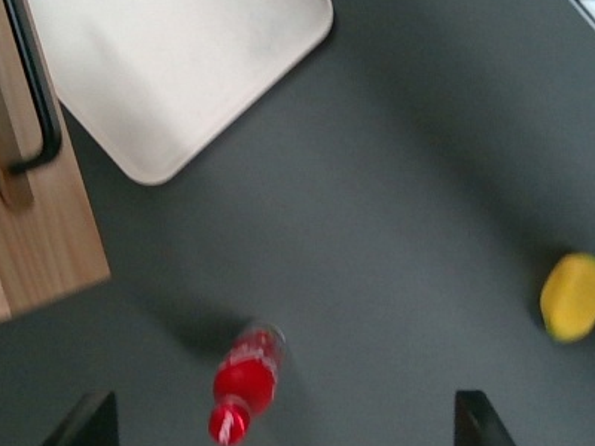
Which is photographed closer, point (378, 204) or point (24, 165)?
point (24, 165)

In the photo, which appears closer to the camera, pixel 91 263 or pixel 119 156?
pixel 91 263

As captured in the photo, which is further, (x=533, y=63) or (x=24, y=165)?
(x=533, y=63)

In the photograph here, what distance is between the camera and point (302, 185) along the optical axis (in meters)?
0.58

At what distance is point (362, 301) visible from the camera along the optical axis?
0.59 m

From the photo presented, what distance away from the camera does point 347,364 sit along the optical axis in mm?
596

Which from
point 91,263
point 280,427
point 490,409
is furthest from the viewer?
point 280,427

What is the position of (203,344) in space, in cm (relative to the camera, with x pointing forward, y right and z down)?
(60.3, -9.8, 12.6)

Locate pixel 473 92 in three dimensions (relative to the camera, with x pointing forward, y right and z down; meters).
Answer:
(0.564, 0.176, -0.131)

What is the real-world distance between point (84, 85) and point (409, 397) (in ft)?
1.52

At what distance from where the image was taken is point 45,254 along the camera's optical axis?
33.4 centimetres

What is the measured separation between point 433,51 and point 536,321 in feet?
0.96

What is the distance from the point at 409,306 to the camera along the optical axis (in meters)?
0.59

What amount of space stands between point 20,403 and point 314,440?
1.034 feet

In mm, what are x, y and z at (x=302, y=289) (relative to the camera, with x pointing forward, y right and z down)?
(592, 6, 68)

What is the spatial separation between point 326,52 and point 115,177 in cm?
25.0

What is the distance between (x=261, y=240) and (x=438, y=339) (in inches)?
8.20

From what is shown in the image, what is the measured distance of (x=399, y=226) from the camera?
580 mm

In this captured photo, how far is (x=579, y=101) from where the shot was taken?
55.8 centimetres

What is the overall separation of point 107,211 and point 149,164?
67 mm

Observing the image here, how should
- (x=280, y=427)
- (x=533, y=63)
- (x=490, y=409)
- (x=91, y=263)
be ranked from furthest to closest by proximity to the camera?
(x=280, y=427)
(x=533, y=63)
(x=91, y=263)
(x=490, y=409)

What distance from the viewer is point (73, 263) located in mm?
362

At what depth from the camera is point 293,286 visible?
23.32 inches
